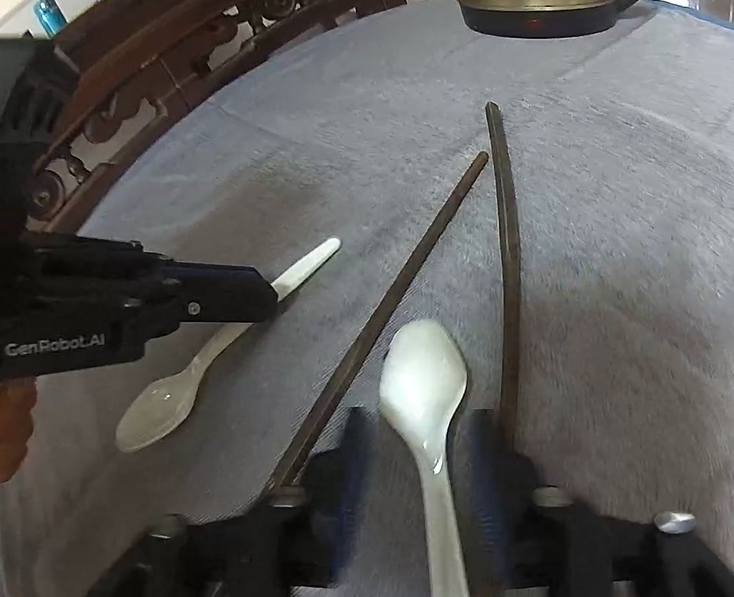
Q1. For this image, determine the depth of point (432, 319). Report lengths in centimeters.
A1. approximately 14.9 centimeters

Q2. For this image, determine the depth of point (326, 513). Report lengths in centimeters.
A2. approximately 7.5 centimeters

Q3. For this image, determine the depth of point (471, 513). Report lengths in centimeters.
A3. approximately 10.5 centimeters

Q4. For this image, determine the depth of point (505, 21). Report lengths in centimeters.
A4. approximately 26.4 centimeters

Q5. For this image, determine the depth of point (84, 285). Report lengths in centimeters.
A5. approximately 10.2 centimeters

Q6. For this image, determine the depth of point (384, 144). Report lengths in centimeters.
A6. approximately 22.8 centimeters

